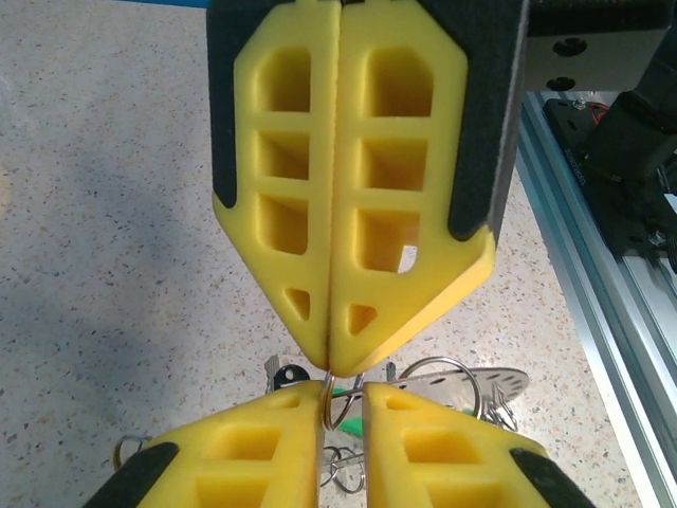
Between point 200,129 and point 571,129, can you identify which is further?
point 571,129

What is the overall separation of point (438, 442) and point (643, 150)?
1.223 ft

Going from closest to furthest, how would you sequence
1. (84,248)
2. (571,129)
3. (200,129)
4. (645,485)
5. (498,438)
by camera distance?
(498,438), (645,485), (84,248), (200,129), (571,129)

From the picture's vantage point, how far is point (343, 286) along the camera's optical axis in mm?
71

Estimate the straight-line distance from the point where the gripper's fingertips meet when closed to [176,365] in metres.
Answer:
0.18

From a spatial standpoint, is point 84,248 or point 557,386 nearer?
point 557,386

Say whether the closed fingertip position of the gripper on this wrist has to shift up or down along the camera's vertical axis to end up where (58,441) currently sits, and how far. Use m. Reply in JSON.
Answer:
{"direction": "down", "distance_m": 0.066}

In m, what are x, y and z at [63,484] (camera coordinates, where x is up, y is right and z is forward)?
(-0.116, -0.138, 0.206)

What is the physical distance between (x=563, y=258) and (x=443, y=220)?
1.013ft

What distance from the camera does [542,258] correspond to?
1.044 ft

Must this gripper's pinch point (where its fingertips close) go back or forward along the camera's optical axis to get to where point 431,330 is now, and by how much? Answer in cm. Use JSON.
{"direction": "forward", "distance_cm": 18.0}

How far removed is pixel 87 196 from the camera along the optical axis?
31.3cm

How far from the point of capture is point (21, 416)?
8.71 inches

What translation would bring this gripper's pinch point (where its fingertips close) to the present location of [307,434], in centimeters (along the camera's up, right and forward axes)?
(0.4, -0.6, -2.5)

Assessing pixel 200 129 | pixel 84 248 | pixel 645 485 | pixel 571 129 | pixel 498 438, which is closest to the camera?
pixel 498 438

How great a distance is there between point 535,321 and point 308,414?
25.6 centimetres

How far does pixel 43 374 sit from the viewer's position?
235 millimetres

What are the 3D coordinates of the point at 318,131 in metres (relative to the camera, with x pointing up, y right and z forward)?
(0.020, -0.003, 0.066)

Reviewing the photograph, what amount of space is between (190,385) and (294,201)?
204 millimetres

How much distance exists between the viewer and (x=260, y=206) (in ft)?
0.25

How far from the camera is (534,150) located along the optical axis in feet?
1.32

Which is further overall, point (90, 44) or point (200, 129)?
point (90, 44)

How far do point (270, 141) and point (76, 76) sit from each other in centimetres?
43.3

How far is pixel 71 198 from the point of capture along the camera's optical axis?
310 mm

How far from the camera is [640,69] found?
0.301 feet

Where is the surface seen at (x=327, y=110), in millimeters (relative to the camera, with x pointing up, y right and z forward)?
(23, -2, 65)

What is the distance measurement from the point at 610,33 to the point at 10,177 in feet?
1.28
